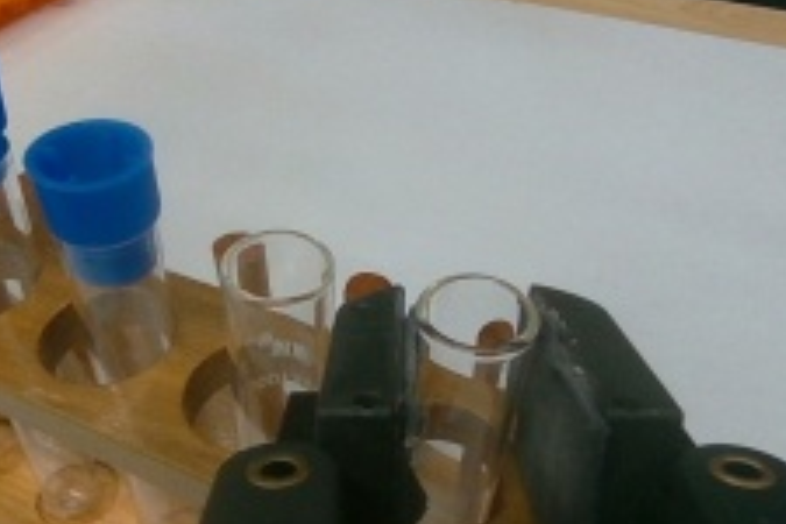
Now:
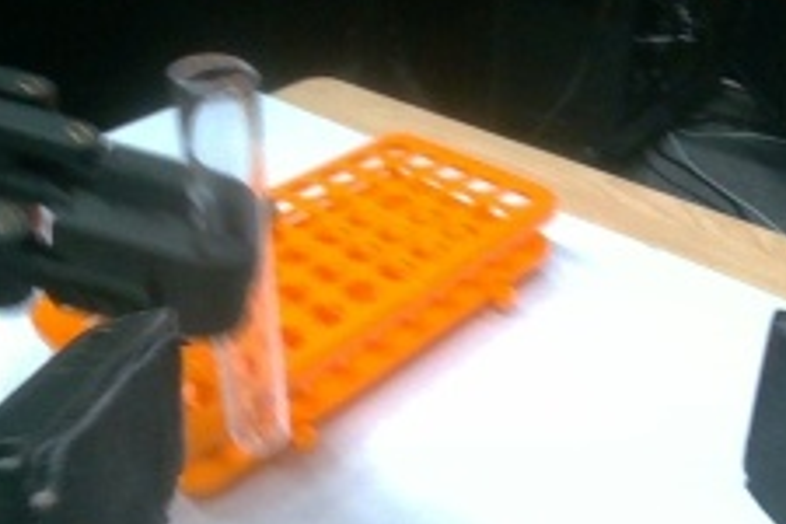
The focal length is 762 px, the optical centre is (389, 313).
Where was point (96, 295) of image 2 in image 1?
moved
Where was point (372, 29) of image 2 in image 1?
out of view
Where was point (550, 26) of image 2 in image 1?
out of view
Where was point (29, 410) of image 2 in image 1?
on the gripper
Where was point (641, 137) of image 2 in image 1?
out of view
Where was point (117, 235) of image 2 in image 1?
out of view
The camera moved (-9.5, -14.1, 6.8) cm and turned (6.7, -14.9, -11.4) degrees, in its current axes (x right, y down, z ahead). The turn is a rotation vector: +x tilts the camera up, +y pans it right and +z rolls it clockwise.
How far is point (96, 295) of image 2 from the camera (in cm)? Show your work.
Match in image 1: it moved, so can't triangulate
Depth ~ 14.9 cm
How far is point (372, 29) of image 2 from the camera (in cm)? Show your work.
Match in image 1: out of view, so can't triangulate
Depth ~ 163.7 cm
